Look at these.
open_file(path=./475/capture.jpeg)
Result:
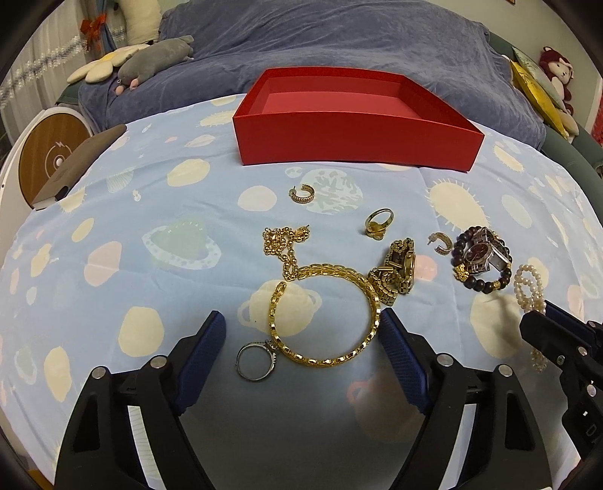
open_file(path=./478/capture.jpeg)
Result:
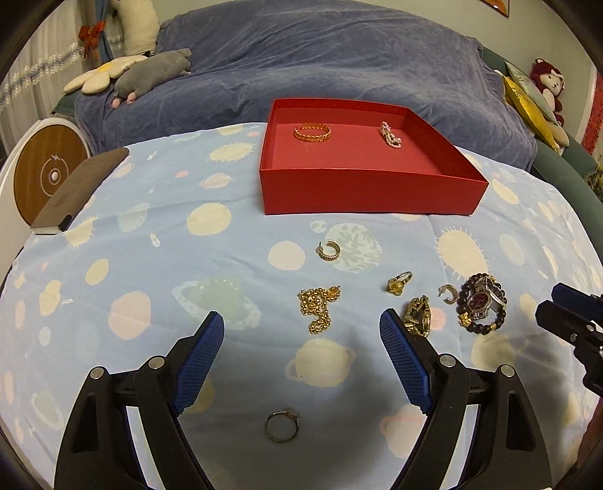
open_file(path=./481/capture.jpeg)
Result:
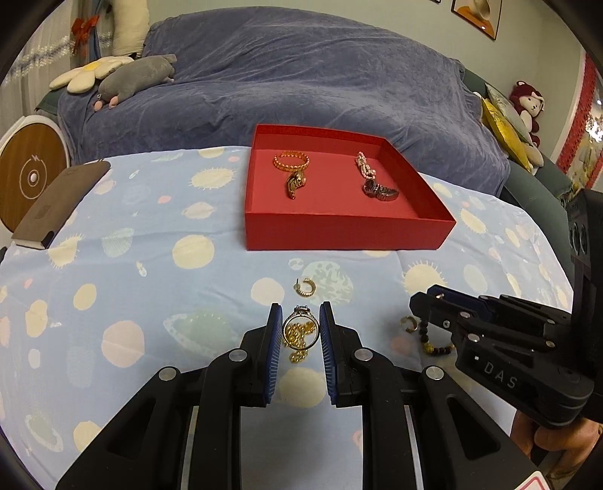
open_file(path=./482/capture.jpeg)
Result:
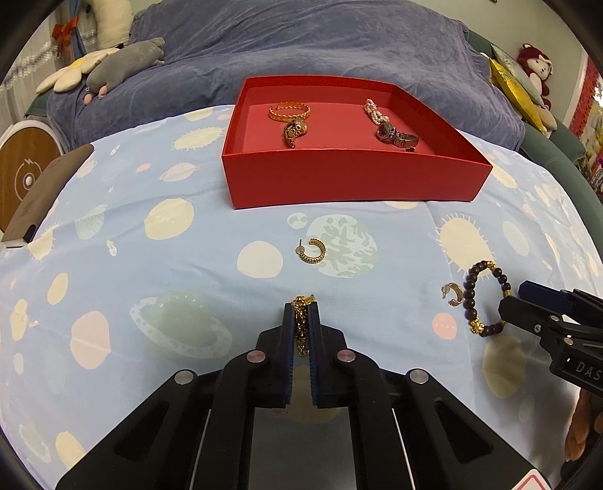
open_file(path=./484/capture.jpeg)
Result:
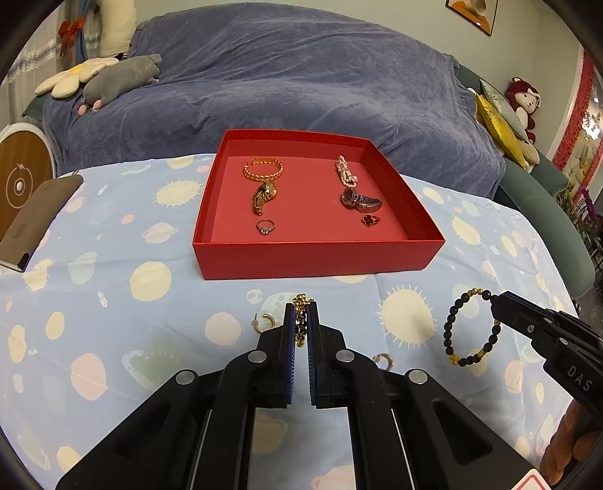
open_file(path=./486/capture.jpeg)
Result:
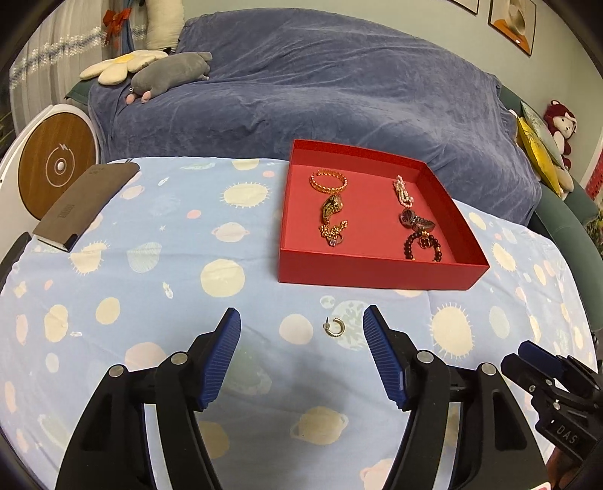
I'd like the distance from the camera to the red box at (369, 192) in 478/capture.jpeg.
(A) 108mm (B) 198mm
B
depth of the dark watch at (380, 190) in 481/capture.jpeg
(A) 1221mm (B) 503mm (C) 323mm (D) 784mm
C
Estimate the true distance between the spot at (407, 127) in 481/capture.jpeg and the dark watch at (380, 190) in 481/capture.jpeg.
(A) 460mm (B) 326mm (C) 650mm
C
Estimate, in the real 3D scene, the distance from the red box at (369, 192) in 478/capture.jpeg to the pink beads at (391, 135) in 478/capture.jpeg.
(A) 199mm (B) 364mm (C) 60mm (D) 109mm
A
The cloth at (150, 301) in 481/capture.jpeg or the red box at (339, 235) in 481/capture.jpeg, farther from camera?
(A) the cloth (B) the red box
B
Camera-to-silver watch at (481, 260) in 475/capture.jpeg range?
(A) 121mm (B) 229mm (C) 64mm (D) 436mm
A
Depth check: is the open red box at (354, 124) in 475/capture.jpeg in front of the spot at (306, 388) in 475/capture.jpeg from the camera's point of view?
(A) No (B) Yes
A
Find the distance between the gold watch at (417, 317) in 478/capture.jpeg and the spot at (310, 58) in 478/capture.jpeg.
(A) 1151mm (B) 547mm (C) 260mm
A
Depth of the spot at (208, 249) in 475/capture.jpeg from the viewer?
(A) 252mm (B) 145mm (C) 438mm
B
